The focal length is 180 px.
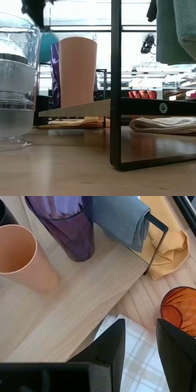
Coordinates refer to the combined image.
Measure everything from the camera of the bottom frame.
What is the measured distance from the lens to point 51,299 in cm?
38.2

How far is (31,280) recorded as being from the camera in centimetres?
30.5

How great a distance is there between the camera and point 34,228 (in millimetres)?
481

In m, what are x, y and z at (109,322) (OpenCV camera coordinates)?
(0.025, 0.059, 0.375)

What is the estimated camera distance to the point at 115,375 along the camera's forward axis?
70mm

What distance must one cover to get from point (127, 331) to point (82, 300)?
0.11 metres

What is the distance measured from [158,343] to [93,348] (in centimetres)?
4.2

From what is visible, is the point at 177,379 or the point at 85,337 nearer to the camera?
the point at 177,379

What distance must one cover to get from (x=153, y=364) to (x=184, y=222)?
373 mm

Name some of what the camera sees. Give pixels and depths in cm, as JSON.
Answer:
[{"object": "ribbed orange cup", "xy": [185, 311], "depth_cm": 36.4}, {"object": "yellow cloth", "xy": [172, 250], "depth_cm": 41.2}]

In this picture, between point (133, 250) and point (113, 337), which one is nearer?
point (113, 337)

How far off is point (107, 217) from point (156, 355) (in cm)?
28.0

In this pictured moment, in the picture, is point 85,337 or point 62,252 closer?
point 85,337

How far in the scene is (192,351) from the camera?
0.196ft

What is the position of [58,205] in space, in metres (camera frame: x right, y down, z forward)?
(-0.062, -0.145, 0.303)

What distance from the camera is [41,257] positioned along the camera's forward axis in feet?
0.93

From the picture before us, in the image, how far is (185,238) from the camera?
1.315ft

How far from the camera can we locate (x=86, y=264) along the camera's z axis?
1.298ft
